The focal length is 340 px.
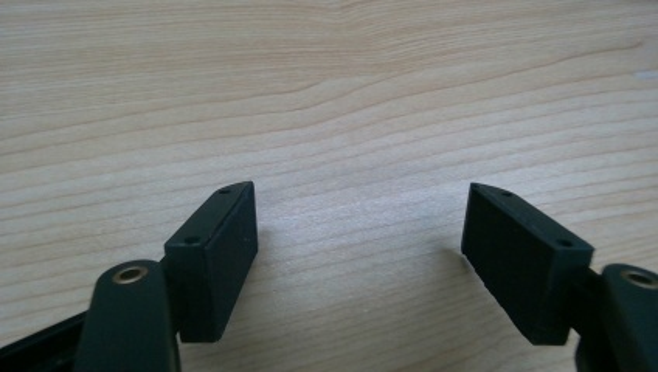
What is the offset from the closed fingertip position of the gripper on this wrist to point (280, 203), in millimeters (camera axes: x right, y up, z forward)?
(-27, 1, 5)

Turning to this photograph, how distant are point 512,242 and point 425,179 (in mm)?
53

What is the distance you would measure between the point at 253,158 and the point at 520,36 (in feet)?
0.464

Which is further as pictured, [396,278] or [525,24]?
[525,24]

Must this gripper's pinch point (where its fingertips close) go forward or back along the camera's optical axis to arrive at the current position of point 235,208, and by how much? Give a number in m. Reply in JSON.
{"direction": "back", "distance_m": 0.035}

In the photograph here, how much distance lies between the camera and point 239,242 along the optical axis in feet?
0.263

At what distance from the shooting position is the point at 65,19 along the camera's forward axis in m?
0.155

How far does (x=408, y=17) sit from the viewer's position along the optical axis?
0.543 feet

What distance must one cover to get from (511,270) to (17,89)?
7.37 inches

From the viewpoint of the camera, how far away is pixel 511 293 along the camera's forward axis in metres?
0.075

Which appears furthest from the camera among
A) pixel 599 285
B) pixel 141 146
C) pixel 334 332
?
pixel 141 146

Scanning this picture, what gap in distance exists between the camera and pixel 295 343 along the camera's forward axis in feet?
0.322

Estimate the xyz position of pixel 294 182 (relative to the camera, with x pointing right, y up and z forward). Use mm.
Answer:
(-13, 2, 122)

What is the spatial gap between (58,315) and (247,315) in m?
0.055

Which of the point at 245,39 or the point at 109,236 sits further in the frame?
the point at 245,39

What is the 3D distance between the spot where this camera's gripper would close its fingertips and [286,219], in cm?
2.5

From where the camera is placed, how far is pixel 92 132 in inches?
5.03

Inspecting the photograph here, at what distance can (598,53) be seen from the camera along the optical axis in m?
0.159

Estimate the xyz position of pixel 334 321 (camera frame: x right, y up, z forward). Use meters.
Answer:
(0.002, -0.041, 0.101)

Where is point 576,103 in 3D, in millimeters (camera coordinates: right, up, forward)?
(107, 36, 144)

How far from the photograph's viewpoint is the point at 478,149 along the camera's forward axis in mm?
131

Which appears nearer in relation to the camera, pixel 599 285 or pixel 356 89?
pixel 599 285

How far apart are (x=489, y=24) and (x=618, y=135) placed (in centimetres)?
7.7

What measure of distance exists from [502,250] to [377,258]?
1.63 inches

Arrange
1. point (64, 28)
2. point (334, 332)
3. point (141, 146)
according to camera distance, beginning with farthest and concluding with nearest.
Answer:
point (64, 28), point (141, 146), point (334, 332)

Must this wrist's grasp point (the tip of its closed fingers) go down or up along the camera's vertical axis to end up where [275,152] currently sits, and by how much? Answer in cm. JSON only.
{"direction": "up", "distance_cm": 2.0}

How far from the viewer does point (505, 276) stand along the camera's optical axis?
7.8 cm
